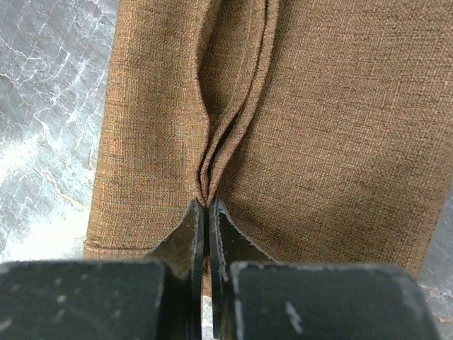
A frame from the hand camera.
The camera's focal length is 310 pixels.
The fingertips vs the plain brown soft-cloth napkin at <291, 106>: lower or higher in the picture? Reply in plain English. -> In the picture, the fingertips appear lower than the plain brown soft-cloth napkin at <291, 106>.
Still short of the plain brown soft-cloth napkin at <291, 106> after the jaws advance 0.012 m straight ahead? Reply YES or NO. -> YES
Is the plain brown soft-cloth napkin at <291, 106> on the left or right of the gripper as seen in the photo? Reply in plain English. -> Pretty sure it's right.
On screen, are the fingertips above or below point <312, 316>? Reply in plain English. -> In the picture, the fingertips are above point <312, 316>.
